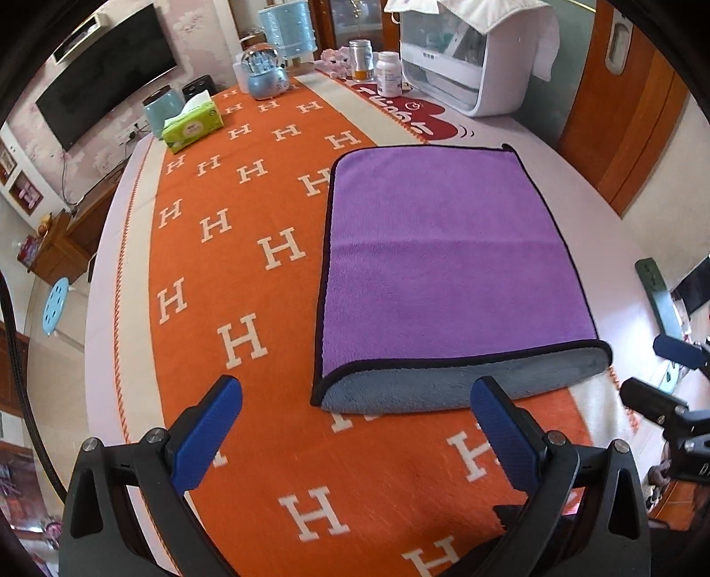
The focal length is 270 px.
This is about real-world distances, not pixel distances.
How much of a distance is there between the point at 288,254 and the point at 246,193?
14.0 centimetres

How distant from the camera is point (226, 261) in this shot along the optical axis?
293 mm

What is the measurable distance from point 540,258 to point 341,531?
335 millimetres

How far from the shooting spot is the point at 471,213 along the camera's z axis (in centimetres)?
28.5

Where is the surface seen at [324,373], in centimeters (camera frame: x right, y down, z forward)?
(-2.4, 6.1, 22.4)

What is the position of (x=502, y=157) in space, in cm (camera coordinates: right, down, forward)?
(22.9, -22.0, 33.1)

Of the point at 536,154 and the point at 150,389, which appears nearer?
the point at 150,389

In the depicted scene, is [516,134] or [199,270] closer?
[199,270]

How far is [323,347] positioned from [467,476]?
169 mm

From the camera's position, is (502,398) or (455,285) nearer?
(502,398)

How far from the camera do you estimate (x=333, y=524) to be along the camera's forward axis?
169mm

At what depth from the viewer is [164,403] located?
0.224 m

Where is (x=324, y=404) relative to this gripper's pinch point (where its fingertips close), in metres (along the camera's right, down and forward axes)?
(-0.022, 0.045, 0.069)

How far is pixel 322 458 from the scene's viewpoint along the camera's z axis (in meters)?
0.197

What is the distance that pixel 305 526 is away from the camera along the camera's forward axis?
169mm

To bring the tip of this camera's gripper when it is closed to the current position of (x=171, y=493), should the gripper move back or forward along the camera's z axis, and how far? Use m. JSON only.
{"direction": "back", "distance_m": 0.088}

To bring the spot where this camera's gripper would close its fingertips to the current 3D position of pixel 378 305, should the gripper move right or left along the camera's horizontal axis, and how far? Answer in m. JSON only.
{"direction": "right", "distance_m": 0.023}

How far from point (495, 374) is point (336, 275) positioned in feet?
0.564

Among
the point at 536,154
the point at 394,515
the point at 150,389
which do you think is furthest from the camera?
the point at 536,154

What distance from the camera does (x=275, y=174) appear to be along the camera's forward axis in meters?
0.354

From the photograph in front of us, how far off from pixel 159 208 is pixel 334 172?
0.313 metres

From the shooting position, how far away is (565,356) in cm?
19.4

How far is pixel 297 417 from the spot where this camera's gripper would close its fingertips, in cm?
11.5

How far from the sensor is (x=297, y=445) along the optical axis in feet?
0.666

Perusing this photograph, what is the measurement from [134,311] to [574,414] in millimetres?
526

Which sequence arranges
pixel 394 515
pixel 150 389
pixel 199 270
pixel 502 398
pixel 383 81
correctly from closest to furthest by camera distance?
pixel 502 398
pixel 394 515
pixel 150 389
pixel 199 270
pixel 383 81

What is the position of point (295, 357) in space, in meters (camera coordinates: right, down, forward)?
(-0.052, 0.051, 0.238)
